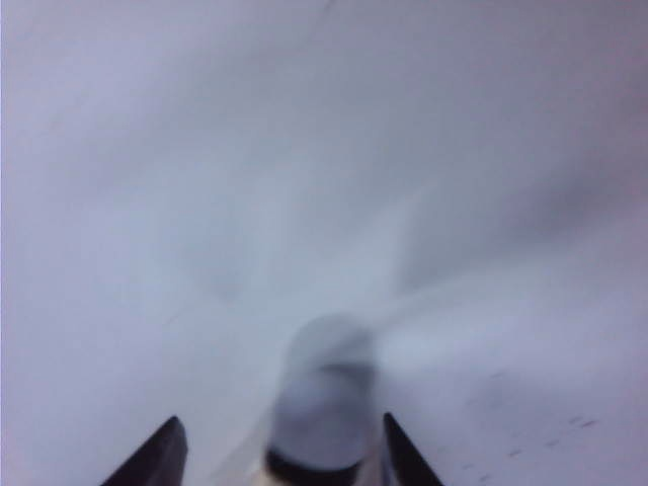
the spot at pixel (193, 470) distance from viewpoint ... 6.0 in
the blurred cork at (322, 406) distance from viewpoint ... 5.7 in
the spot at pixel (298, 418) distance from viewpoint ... 5.7 in
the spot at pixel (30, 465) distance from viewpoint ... 5.9 in
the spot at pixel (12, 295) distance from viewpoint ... 5.1 in
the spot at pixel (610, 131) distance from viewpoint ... 4.7 in
